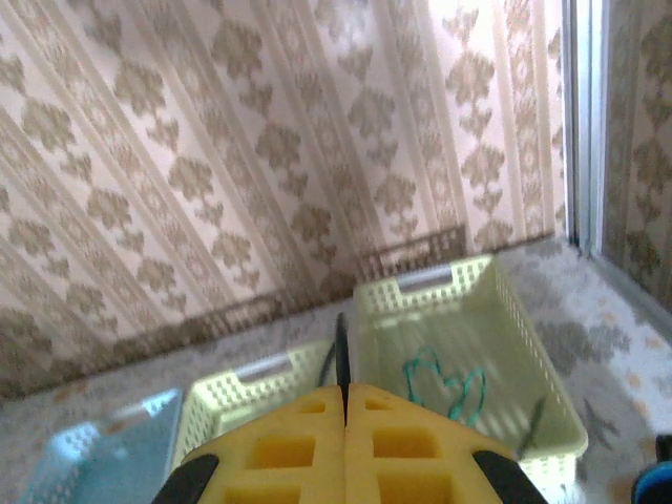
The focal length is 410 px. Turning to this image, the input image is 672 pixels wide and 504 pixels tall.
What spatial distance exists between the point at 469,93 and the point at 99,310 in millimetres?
710

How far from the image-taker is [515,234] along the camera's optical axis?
70.1cm

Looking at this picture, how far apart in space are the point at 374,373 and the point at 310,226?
0.827 ft

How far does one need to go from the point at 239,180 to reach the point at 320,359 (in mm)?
288

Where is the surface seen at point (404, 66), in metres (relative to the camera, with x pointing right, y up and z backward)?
(0.088, 0.247, -0.544)

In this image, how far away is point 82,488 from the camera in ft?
1.89

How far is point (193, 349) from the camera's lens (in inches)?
29.86

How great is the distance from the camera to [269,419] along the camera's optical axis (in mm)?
75

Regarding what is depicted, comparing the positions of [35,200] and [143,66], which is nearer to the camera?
[143,66]

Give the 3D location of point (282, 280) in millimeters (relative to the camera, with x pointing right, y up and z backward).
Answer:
(-98, -51, -718)

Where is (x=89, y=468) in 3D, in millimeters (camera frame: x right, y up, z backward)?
(-366, -319, -595)

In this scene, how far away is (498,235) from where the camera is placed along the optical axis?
699mm

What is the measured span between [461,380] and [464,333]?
79mm

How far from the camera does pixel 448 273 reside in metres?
0.59

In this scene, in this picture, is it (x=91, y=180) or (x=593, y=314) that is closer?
(x=593, y=314)

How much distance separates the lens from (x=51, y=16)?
1.594 feet

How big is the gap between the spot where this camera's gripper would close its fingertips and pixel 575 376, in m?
0.49

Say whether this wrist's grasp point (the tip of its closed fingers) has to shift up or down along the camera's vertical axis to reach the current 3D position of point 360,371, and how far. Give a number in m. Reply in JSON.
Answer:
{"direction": "down", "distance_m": 0.112}

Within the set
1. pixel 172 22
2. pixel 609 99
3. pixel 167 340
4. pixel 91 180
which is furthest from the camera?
pixel 167 340

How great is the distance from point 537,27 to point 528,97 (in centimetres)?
8.8

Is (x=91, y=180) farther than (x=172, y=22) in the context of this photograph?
Yes

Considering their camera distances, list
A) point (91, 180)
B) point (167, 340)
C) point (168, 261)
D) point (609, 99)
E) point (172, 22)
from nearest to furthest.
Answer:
1. point (172, 22)
2. point (609, 99)
3. point (91, 180)
4. point (168, 261)
5. point (167, 340)

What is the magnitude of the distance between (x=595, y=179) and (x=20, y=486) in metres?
1.00

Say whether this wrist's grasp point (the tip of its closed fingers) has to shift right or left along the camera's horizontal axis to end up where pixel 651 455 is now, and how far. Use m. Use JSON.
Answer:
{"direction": "right", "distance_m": 0.302}

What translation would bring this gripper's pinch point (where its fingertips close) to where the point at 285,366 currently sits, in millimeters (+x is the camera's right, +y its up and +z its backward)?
(-75, -122, -467)

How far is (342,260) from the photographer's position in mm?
705

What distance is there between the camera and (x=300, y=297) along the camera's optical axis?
2.429 feet
